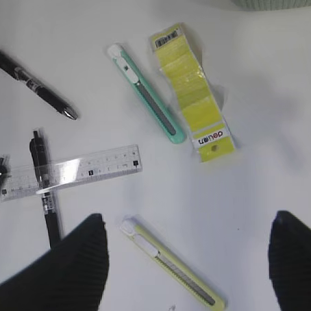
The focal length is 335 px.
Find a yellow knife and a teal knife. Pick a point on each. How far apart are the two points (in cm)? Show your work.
Yellow knife: pixel (174, 265), depth ≈ 33.1 cm
Teal knife: pixel (145, 92), depth ≈ 35.0 cm
Offset across the image ≈ 17.7 cm
Depth offset = 35.0 − 33.1 = 1.9 cm
Total distance = √(offset across the image² + depth offset²) = √(17.7² + 1.9²) = 17.8 cm
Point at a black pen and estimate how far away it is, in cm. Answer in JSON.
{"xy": [44, 192], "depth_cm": 37.0}
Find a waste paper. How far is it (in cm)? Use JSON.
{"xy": [191, 96], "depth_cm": 33.7}
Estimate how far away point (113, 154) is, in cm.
36.2
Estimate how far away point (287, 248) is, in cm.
10.0
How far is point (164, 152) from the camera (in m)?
0.350
